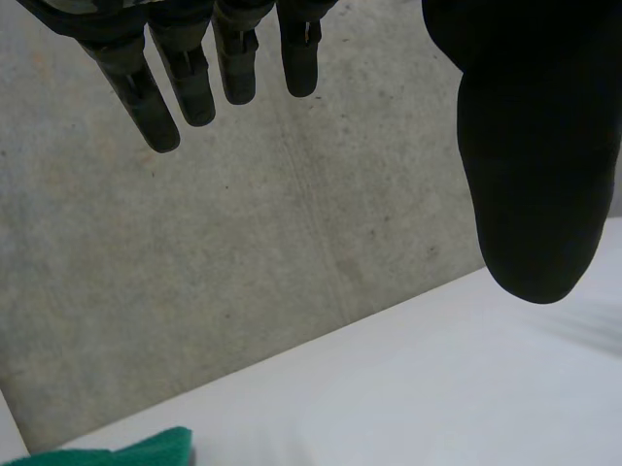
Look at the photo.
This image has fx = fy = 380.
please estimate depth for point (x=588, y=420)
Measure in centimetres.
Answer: Close to 31.8 centimetres.
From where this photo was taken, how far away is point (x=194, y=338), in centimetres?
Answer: It's about 66.8 centimetres away.
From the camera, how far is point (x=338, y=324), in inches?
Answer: The camera is 28.8 inches from point (x=338, y=324).
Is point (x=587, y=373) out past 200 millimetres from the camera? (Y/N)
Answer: Y
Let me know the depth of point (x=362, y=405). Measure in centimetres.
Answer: I'd estimate 44.9 centimetres.
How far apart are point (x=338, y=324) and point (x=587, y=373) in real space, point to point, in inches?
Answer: About 16.6 inches.
